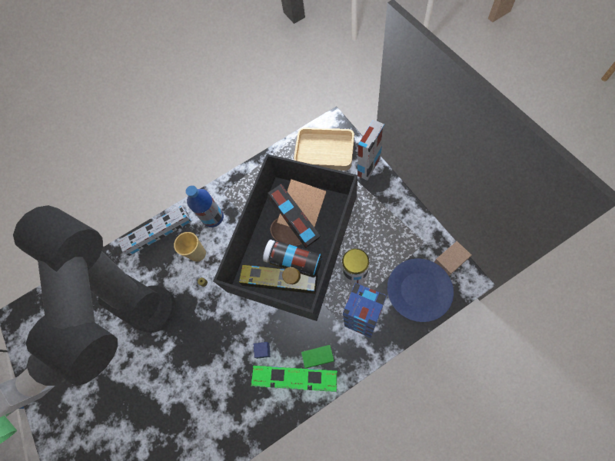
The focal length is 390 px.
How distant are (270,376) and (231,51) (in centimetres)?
197.9

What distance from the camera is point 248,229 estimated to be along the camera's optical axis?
1.090m

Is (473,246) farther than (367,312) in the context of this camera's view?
Yes

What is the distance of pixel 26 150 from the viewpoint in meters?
2.184

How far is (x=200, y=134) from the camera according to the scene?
82.65 inches

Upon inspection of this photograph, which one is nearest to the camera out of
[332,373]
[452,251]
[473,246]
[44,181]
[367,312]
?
[367,312]

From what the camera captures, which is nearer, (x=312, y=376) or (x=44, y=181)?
(x=312, y=376)

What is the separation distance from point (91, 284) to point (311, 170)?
1.973 feet

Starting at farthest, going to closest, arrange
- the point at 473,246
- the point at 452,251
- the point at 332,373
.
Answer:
the point at 473,246 → the point at 452,251 → the point at 332,373

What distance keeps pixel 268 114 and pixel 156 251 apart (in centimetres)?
119.4

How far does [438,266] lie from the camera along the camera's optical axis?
1024mm

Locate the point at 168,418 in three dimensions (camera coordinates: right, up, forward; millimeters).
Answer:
(-344, -466, 971)

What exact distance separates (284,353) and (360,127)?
4.426 feet

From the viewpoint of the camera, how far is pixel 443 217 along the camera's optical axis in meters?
1.481

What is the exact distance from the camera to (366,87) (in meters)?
2.098

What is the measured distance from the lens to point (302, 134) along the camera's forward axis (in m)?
1.241

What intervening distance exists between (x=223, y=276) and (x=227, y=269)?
0.084 ft

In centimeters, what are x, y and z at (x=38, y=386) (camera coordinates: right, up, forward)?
(-46.6, -27.1, 67.9)

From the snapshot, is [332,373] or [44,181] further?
[44,181]

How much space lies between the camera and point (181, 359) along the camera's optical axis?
1.022 metres

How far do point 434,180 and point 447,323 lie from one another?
61.0 centimetres

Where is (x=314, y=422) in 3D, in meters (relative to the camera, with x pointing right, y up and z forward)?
(0.028, -0.743, 1.519)

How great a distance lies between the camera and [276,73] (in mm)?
2202
